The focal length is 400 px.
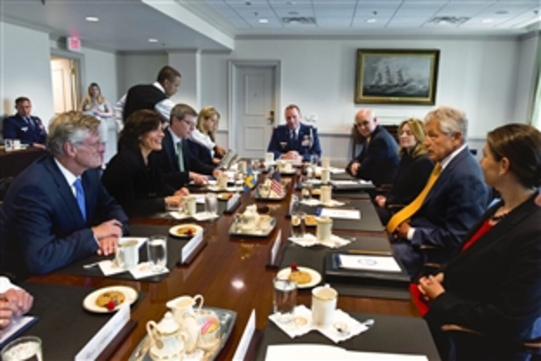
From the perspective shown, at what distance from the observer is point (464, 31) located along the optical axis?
7.00m

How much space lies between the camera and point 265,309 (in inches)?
44.1

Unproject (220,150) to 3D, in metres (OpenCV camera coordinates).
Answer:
(-0.54, -0.33, 4.28)

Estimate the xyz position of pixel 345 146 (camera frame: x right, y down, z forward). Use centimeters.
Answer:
(146, -67, 772)

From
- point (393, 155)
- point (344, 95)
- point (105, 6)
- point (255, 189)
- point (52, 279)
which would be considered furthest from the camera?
point (344, 95)

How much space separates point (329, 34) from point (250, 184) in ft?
18.1

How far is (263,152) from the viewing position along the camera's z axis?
26.7 ft

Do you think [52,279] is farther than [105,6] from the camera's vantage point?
No

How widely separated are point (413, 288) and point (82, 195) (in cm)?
146

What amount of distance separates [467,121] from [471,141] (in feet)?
19.9

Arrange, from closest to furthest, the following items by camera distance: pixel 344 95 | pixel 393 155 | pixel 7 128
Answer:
pixel 393 155, pixel 7 128, pixel 344 95

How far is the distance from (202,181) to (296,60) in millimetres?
5393

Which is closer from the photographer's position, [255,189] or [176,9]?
[255,189]

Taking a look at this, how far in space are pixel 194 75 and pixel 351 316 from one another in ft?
23.6

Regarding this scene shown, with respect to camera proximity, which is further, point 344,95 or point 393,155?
point 344,95

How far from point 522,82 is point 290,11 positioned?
4.45 metres

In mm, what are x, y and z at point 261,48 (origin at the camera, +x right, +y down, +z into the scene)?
(-168, -2549, 7672)

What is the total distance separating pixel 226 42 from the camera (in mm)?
7168

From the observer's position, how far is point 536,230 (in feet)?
4.07

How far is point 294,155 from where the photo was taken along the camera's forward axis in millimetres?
4152

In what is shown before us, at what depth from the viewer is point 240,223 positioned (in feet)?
5.84

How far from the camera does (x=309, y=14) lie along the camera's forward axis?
6027 mm

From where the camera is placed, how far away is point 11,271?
1.56 m
